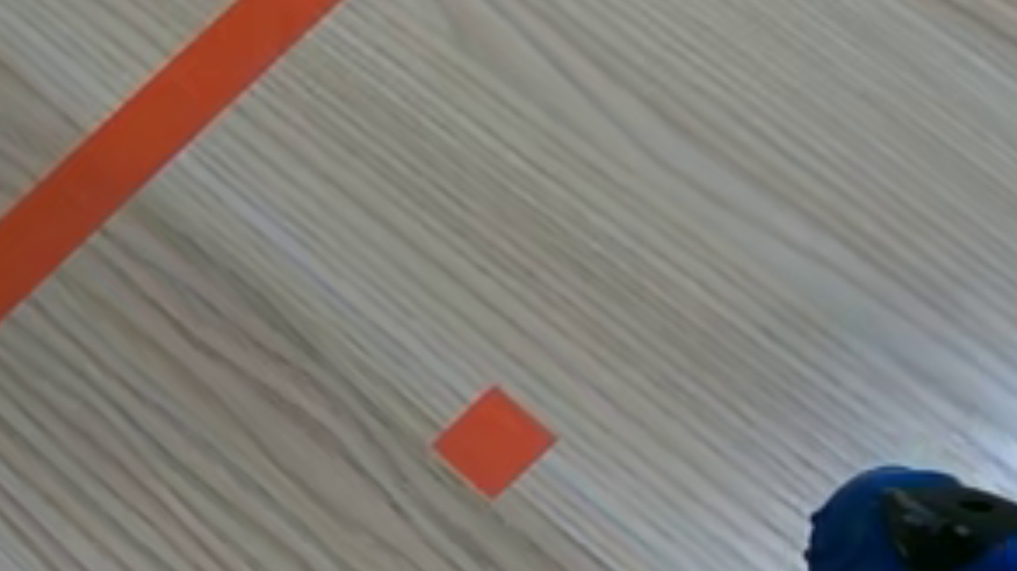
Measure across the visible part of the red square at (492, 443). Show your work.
Real span ≈ 2.0 cm
Opposite edges: (461, 475), (525, 411)
Apparent span = sqrt((525 - 461)^2 + (475 - 411)^2) = 91 px
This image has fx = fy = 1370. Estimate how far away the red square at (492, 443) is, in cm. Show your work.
Depth = focal length * real span / apparent span = 1370 * 2.0 / 91 = 30.1 cm
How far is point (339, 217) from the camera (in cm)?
32.0
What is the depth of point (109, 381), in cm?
31.0
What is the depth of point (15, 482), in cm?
30.4
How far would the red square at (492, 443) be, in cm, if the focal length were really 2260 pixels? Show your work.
Depth = focal length * real span / apparent span = 2260 * 2.0 / 91 = 49.7 cm
